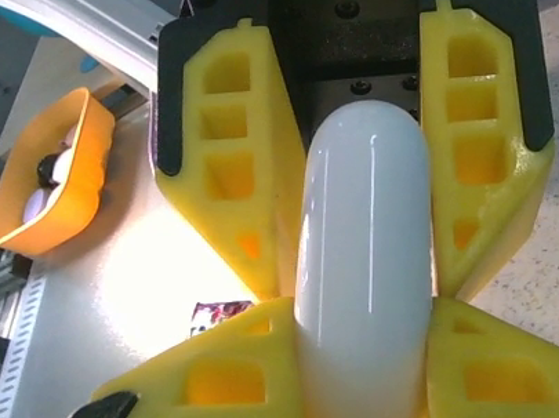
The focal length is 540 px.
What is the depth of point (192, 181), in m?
0.111
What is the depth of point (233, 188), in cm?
11.6
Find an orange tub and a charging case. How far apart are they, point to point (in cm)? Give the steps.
Orange tub: at (46, 174), depth ≈ 78.5 cm
Charging case: at (363, 222), depth ≈ 8.2 cm
Difference across the image ≈ 46.0 cm
Depth difference = 78.5 - 8.2 = 70.3 cm
Distance = sqrt(difference across the image^2 + depth difference^2) = sqrt(46.0^2 + 70.3^2) = 84.0 cm
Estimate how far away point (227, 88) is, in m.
0.125
